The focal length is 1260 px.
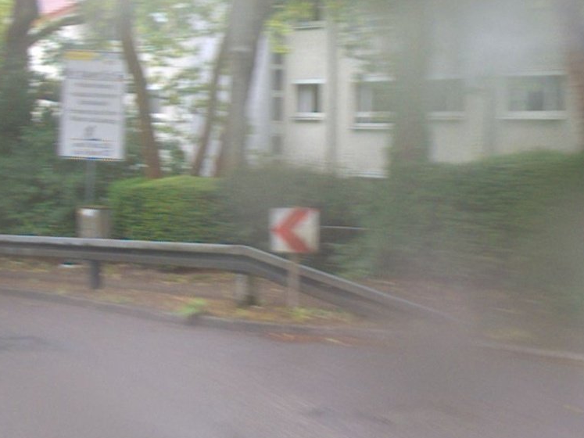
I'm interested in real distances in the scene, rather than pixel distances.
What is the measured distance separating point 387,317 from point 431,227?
383 centimetres

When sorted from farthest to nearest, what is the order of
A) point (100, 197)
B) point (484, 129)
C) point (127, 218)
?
point (484, 129) → point (100, 197) → point (127, 218)

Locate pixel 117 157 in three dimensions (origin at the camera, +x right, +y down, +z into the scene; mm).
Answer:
(-3344, -1119, 24432)

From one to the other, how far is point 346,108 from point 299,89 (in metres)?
2.52

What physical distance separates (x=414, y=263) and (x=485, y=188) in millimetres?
2151

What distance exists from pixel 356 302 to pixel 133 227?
8694mm

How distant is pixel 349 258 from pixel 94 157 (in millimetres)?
7886

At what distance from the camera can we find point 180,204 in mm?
21193

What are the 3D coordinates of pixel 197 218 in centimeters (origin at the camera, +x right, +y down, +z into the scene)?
(-156, -1, 2105)

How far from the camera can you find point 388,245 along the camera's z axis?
1779cm

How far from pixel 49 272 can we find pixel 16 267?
1.81m

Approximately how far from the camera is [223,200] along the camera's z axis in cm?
2103

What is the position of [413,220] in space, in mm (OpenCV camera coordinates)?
(1688, 15, 17526)

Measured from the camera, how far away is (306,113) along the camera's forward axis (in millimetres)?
38537

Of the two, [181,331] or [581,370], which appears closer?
[581,370]

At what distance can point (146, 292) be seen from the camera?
18.6 meters

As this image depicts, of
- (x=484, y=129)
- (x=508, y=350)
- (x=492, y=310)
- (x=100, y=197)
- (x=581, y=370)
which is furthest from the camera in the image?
(x=484, y=129)

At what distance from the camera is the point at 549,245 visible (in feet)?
49.8

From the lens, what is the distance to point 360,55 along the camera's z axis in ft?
98.7

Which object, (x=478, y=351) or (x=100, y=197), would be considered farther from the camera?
(x=100, y=197)

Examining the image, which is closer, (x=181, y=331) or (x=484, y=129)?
(x=181, y=331)

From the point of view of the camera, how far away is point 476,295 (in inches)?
636

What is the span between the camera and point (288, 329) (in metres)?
14.2
